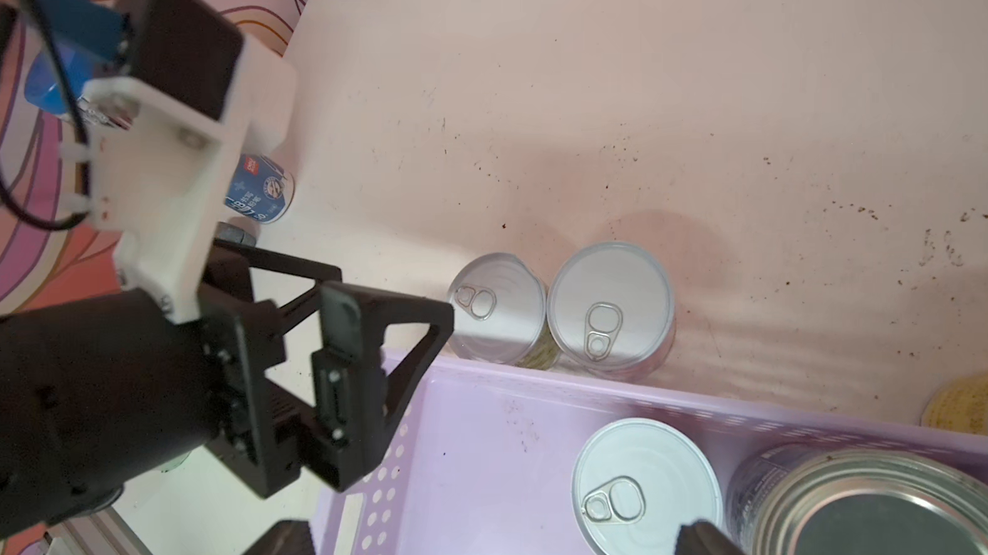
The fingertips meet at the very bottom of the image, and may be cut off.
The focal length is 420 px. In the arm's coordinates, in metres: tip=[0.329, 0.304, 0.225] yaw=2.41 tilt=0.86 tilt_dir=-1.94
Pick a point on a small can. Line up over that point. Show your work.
Small can: at (611, 303)
Going straight down, the gripper lands at: (608, 494)
Error right in the image ≈ 0.008 m
Error up in the image ≈ 0.102 m
Image right, in the arm's axes = (cos(yaw), sin(yaw)) = (cos(2.41), sin(2.41)) = (-0.744, 0.668)
Image up, in the arm's axes = (-sin(yaw), cos(yaw)) = (-0.668, -0.744)
Move = error right × image right + error up × image up = 0.008 × (-0.744, 0.668) + 0.102 × (-0.668, -0.744) = (-0.074, -0.071) m
Target = tip + move = (0.329, 0.304) + (-0.074, -0.071) = (0.255, 0.233) m
Distance to move = √((-0.074)² + (-0.071)²) = 0.103 m
Lined up before the move (within 0.02 m)? 0.103 ≥ 0.02, so no
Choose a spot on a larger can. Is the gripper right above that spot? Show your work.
Larger can: at (903, 554)
Going straight down, the gripper lands at: (608, 494)
Error right in the image ≈ 0.107 m
Error up in the image ≈ -0.010 m
Image right, in the arm's axes = (cos(yaw), sin(yaw)) = (cos(2.41), sin(2.41)) = (-0.744, 0.668)
Image up, in the arm's axes = (-sin(yaw), cos(yaw)) = (-0.668, -0.744)
Move = error right × image right + error up × image up = 0.107 × (-0.744, 0.668) + (-0.010) × (-0.668, -0.744) = (-0.073, 0.079) m
Target = tip + move = (0.329, 0.304) + (-0.073, 0.079) = (0.256, 0.383) m
Distance to move = √((-0.073)² + 0.079²) = 0.108 m
Lined up (within 0.02 m)? 0.108 ≥ 0.02, so no
